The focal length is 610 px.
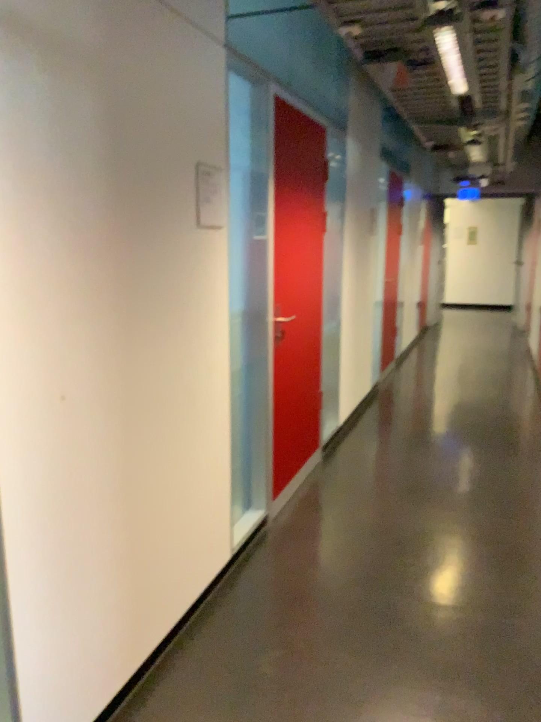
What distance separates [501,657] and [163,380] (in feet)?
5.03

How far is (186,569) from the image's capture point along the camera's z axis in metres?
2.26

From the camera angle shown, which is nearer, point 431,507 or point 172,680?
point 172,680

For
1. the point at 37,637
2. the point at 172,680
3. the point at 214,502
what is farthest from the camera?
the point at 214,502

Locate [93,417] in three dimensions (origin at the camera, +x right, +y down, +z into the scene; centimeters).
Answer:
(-48, 18, 165)

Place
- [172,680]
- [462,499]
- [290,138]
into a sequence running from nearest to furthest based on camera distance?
[172,680] → [290,138] → [462,499]

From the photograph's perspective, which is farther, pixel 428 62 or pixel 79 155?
pixel 428 62

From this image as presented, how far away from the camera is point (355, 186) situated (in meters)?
3.81

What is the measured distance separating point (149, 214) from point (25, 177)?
53cm

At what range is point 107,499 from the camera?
177cm

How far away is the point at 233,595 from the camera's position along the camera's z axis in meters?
2.50

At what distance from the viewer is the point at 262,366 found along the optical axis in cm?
308

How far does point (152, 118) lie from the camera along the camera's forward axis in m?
1.85

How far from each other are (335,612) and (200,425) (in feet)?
2.99

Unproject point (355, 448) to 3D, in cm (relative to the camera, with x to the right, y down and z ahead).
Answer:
(62, 69, 440)

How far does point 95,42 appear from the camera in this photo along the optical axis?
5.23 feet

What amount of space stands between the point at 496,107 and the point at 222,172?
9.07 feet

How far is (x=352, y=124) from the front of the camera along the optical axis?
3732 mm

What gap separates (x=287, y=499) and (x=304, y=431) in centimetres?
40

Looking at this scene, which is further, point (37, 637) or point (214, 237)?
point (214, 237)

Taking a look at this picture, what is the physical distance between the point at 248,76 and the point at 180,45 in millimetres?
801

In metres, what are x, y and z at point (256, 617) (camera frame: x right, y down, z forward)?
(-0.05, 1.02, 2.35)

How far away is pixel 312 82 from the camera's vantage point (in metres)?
4.08
